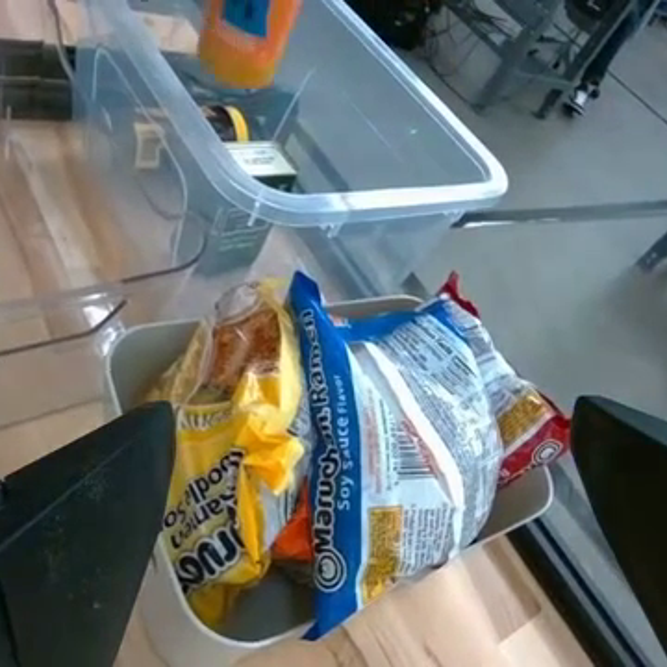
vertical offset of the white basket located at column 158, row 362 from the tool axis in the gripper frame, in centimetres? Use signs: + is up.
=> -5.1
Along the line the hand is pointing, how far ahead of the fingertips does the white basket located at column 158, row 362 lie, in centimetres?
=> 14.6
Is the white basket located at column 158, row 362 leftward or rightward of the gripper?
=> left
